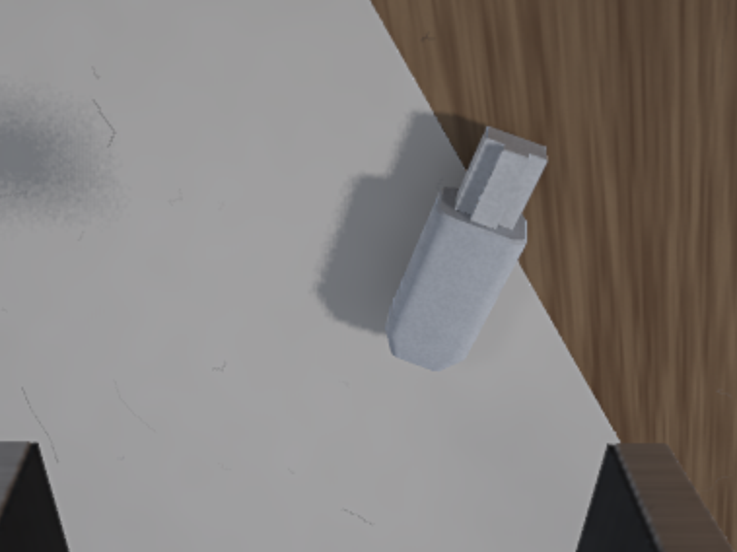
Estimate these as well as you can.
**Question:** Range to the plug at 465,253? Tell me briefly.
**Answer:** 152 millimeters, roughly.

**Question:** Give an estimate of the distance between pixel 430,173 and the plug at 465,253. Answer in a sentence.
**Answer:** It's about 19 millimeters.

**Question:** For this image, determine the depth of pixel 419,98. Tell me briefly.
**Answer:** Depth: 154 millimeters.

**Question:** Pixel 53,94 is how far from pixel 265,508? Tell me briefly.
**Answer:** Close to 122 millimeters.

